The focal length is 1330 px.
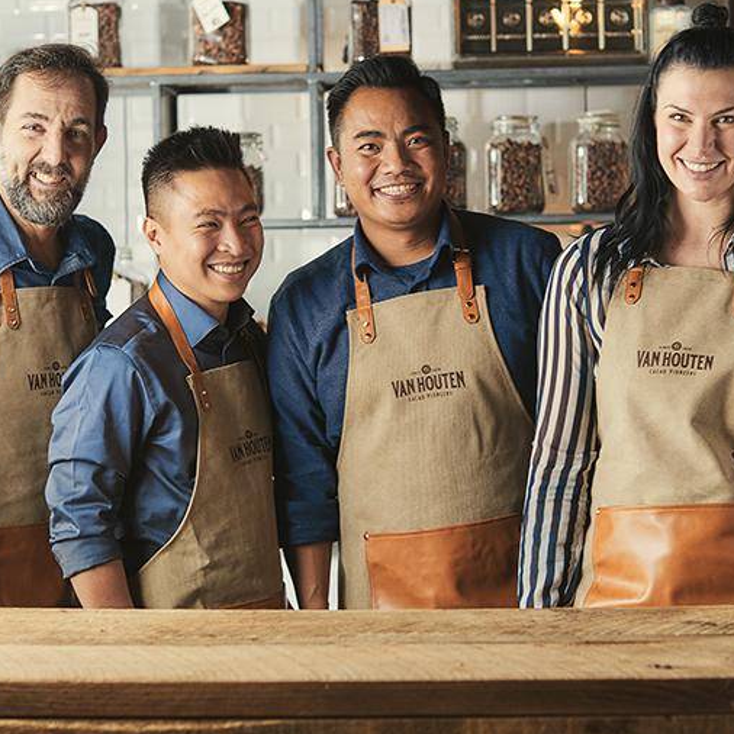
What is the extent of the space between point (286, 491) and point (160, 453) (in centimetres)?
34

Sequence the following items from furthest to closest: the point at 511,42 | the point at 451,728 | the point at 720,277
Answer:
the point at 511,42
the point at 720,277
the point at 451,728

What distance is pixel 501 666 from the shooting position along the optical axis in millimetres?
1026

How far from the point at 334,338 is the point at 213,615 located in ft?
3.62

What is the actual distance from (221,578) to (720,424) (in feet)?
2.57

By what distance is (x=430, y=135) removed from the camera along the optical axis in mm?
2290

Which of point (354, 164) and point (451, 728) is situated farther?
point (354, 164)

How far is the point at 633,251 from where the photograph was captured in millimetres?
2024

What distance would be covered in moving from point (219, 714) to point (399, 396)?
1.28m

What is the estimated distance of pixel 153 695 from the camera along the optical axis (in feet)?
3.28

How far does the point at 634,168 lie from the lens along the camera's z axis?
2081 millimetres

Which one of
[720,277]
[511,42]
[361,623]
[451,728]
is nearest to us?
[451,728]

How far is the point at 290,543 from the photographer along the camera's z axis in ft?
7.61

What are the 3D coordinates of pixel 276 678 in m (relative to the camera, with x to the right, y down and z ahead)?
(-0.07, 0.23, 1.01)

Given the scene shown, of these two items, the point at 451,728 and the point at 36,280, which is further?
the point at 36,280

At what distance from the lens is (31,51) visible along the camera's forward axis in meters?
2.22

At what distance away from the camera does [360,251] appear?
2.32 meters

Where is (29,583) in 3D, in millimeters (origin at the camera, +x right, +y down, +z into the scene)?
(-554, 356, 2198)

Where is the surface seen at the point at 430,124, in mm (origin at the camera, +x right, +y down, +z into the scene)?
(109, -420, 2297)

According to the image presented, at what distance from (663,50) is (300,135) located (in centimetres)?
240

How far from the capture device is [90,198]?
4.31 m

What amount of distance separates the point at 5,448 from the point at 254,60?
2380 mm
